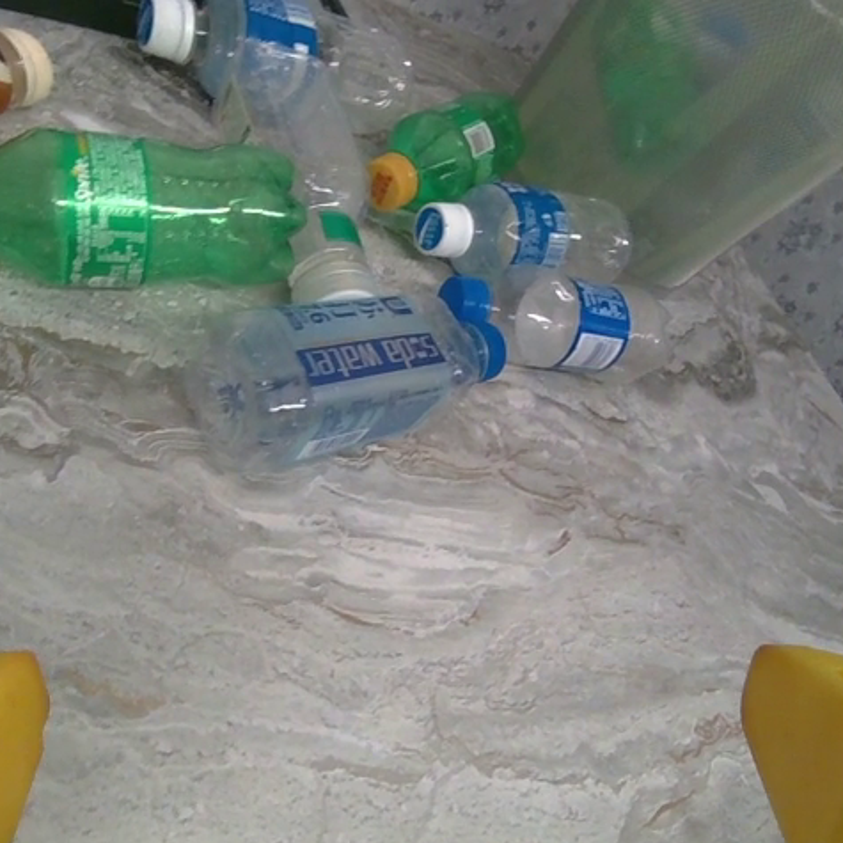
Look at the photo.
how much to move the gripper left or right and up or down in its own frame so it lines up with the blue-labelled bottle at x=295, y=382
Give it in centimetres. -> 3.5 to the left, then 2.5 down
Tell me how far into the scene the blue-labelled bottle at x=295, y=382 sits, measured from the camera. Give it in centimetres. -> 25.9
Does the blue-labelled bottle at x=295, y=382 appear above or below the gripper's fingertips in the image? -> Above.
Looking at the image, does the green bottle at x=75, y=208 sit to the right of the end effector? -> No.
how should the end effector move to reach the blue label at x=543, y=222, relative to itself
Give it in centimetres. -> 9.1 to the right, then 0.3 up, then 35.8 forward
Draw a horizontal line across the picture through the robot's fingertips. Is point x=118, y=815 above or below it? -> Below.
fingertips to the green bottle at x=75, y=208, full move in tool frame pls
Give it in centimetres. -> 11.7 to the left, then 3.4 up, then 19.7 forward
